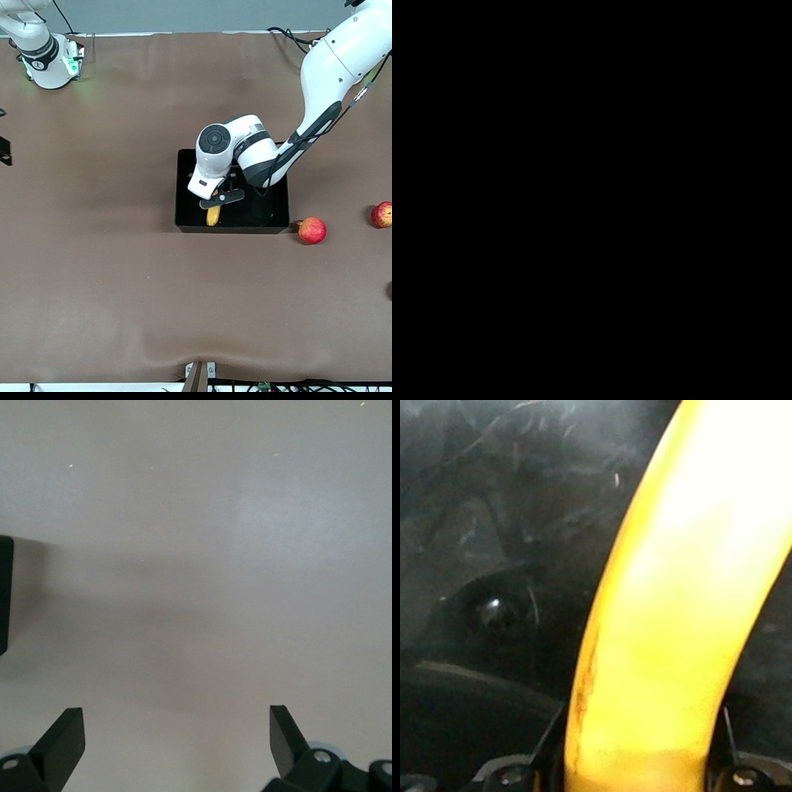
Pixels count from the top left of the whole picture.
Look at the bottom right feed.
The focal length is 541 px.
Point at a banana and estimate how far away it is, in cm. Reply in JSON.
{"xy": [711, 577], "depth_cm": 11.6}
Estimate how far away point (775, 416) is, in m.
0.113
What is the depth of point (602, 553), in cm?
15.2
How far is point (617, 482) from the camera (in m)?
0.149
